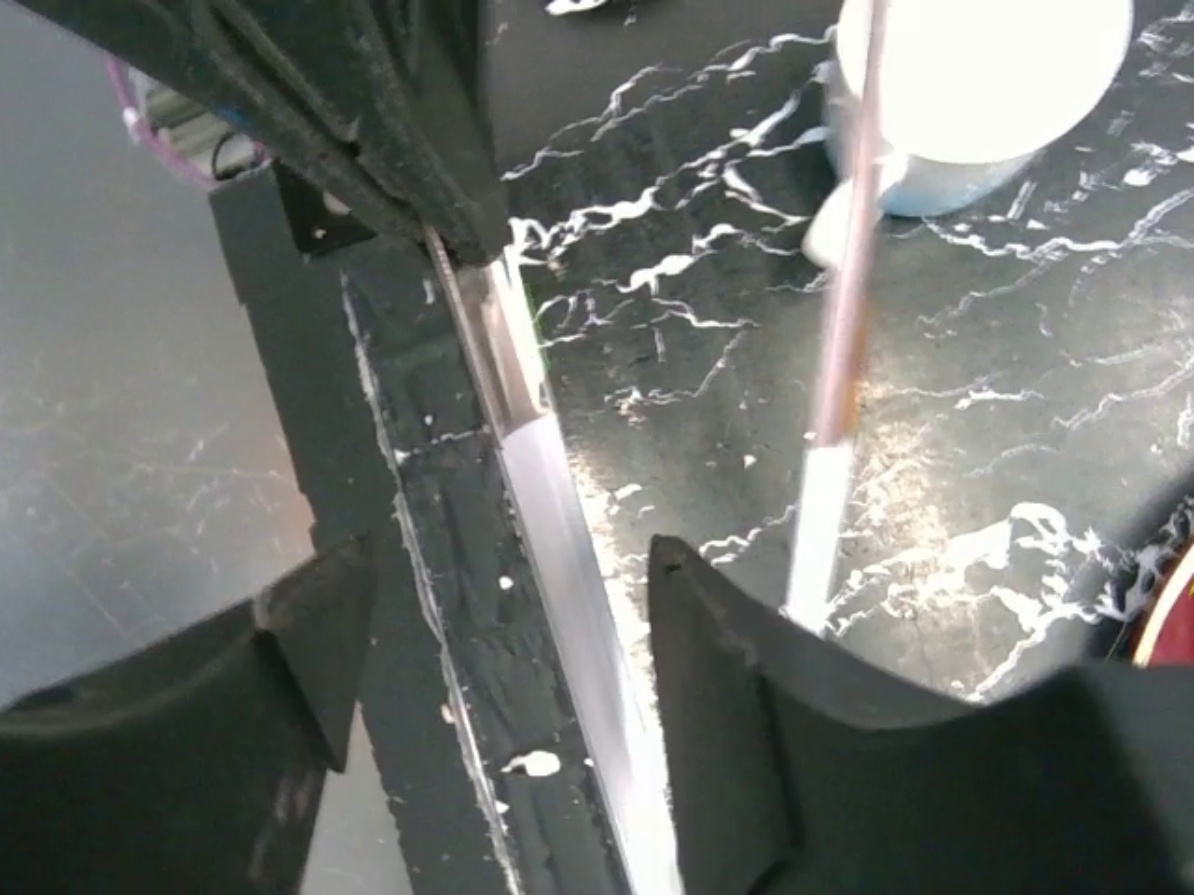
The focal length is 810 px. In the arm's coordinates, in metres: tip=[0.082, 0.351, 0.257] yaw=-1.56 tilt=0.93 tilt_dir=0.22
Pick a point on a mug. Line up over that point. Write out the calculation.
Mug: pixel (999, 66)
Spot straight below the gripper: (658, 506)
Gap right in the picture: about 0.125 m
Gap up in the picture: about 0.150 m
Picture right, in the arm's axes = (cos(yaw), sin(yaw)) = (cos(-1.56), sin(-1.56)) = (0.011, -1.000)
Picture up, in the arm's axes = (-sin(yaw), cos(yaw)) = (1.000, 0.011)
Move = gap right * picture right + gap up * picture up = 0.125 * (0.011, -1.000) + 0.150 * (1.000, 0.011) = (0.151, -0.123) m
Goal = tip + move = (0.082, 0.351) + (0.151, -0.123) = (0.233, 0.228) m
Distance to move = sqrt(0.151^2 + (-0.123)^2) = 0.195 m
Lined up to begin with (within 0.02 m)? 0.195 >= 0.02, so no
